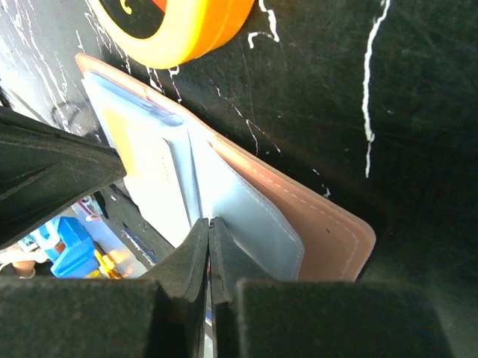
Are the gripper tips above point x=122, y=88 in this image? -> No.
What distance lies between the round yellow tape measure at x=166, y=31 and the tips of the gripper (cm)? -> 9.4 cm.
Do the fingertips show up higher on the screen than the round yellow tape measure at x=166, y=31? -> No.
